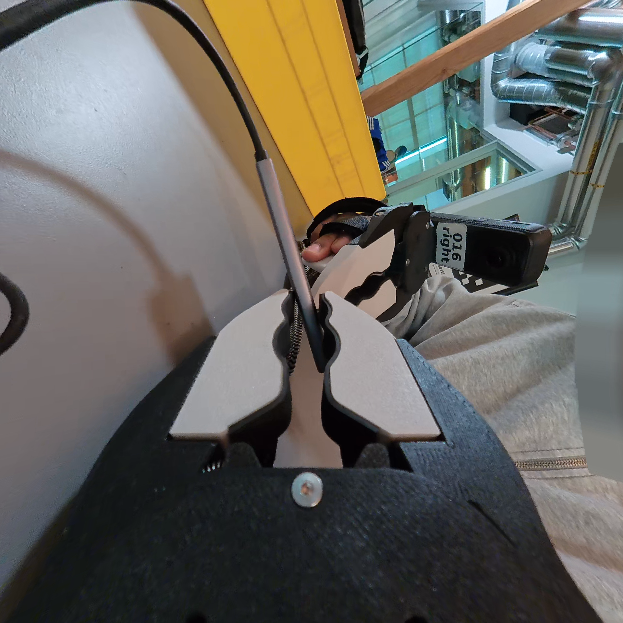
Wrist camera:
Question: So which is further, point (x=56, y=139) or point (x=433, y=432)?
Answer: point (x=56, y=139)

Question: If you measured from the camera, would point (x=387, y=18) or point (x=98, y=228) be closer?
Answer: point (x=98, y=228)

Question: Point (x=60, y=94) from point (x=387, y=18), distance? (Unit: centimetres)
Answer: about 704.1 centimetres

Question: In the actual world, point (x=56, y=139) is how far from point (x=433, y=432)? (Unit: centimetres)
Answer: about 14.4 centimetres

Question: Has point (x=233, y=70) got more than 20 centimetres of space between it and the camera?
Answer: yes

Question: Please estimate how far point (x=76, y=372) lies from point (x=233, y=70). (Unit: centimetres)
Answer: about 30.0 centimetres

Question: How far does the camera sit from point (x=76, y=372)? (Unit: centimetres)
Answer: about 7.4 centimetres

